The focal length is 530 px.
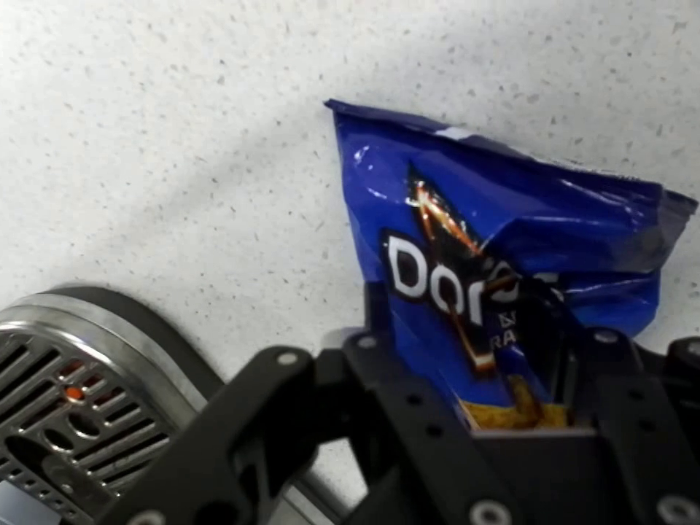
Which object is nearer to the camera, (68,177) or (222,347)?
(68,177)

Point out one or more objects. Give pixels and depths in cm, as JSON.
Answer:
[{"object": "blue chip bag", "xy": [529, 227], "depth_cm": 14.3}]

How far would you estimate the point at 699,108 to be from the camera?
0.164m

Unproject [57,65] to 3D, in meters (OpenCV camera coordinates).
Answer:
(-0.120, -0.081, 0.220)

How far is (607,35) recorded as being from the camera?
160 mm

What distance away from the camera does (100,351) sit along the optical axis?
0.826ft

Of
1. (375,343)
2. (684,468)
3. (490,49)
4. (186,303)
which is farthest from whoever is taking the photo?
(186,303)

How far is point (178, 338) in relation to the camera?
290 mm

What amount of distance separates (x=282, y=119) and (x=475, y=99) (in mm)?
73

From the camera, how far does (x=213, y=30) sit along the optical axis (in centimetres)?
19.4

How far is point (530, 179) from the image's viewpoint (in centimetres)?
14.6

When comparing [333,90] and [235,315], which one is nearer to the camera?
[333,90]

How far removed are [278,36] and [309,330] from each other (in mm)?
138

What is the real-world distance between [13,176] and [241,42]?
0.486ft

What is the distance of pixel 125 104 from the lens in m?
0.222

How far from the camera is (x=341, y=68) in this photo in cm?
18.8

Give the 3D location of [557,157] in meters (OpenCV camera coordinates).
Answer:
(0.072, -0.037, 0.184)
